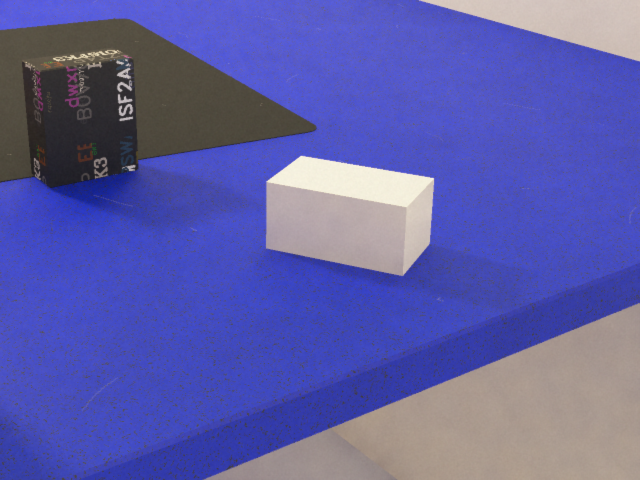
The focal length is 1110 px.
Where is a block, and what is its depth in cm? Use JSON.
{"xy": [349, 214], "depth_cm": 64.7}
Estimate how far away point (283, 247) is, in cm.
67.4
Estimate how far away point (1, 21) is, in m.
1.198
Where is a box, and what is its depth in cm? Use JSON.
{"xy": [81, 116], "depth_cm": 75.2}
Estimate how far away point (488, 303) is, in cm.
61.9
